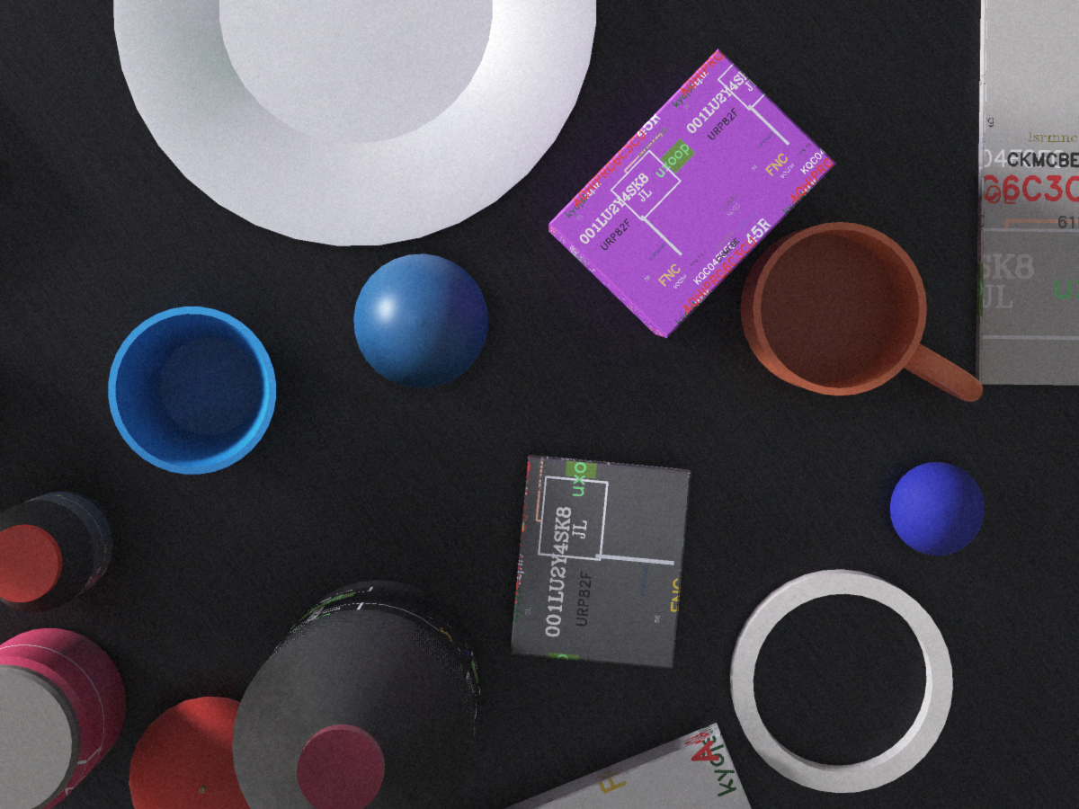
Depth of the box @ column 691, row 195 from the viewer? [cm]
about 145 cm
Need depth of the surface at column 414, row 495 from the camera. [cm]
about 161 cm
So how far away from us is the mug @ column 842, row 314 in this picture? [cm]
about 161 cm
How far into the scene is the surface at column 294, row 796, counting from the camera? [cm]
about 134 cm
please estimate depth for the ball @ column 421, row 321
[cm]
about 155 cm
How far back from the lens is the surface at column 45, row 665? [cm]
about 148 cm
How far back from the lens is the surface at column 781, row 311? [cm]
about 161 cm
